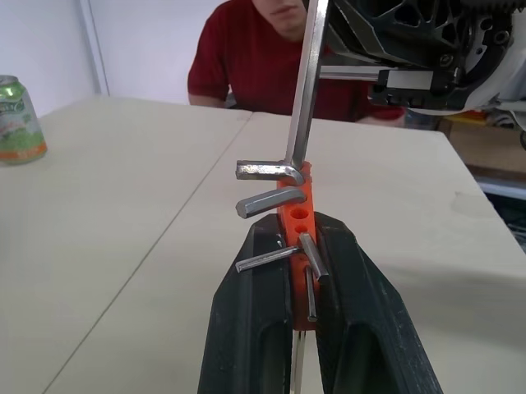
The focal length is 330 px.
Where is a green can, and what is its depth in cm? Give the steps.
Position in the image: (17, 121)
Edges: (23, 86), (23, 162)
Size in pixels = 162 - 86 = 76 px
Actual size ≈ 10.2 cm
Distance = focal length * actual size / size in pixels = 330 * 10.2 / 76 = 44.3 cm
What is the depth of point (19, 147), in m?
0.43
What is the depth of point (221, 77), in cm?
90.3
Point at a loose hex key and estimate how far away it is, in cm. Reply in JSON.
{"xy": [306, 90], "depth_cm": 7.3}
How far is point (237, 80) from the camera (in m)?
0.88
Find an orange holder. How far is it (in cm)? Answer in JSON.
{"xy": [298, 220], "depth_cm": 7.8}
